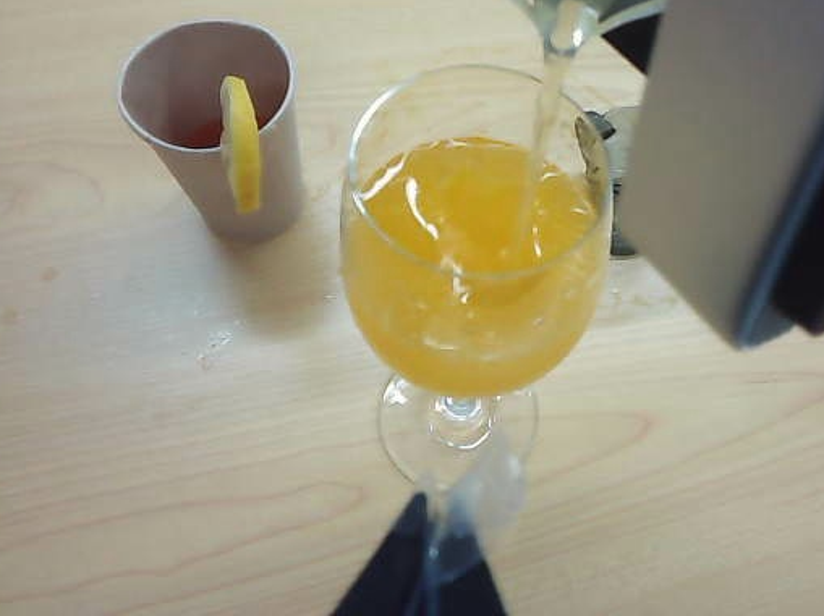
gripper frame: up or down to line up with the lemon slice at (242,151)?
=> It's down.
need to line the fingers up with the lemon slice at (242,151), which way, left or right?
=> My answer: left.
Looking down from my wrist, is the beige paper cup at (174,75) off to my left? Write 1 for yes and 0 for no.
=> 1
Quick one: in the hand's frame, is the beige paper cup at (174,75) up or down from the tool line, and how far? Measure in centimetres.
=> It's 2.4 centimetres down.
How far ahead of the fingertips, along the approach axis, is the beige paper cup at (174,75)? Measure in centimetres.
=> I'd say 26.9 centimetres.
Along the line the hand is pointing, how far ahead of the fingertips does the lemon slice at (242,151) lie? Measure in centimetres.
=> 18.6 centimetres or so.
